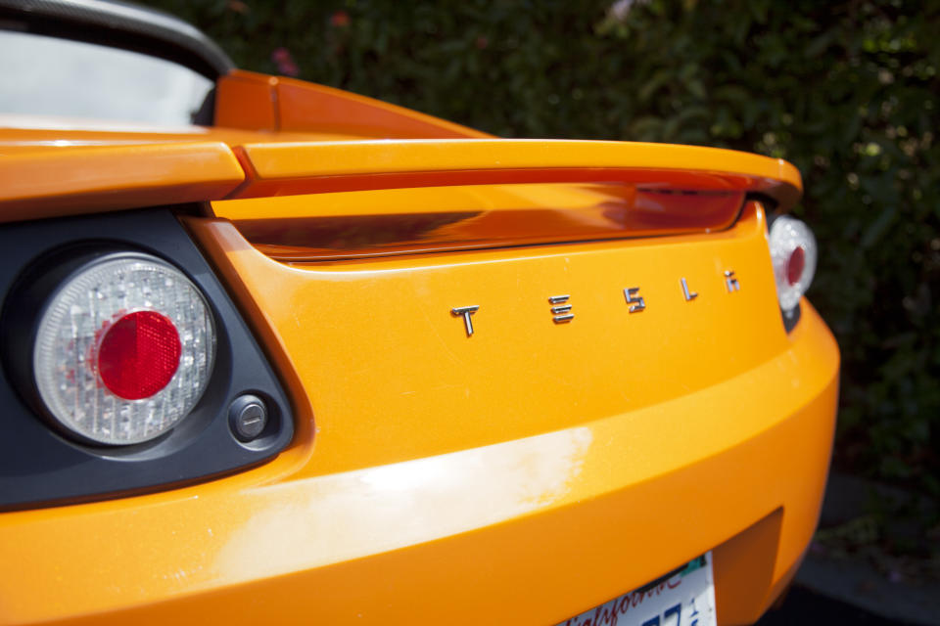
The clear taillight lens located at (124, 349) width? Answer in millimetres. That'd be about 144 millimetres.
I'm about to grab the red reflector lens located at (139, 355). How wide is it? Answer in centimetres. 6.9 centimetres
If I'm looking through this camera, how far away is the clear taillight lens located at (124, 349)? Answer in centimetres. The depth is 87.8 centimetres.
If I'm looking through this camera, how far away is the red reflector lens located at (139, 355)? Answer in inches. Depth: 34.8 inches.
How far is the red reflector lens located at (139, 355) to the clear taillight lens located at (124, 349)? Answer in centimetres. Around 1.2 centimetres, point to point.
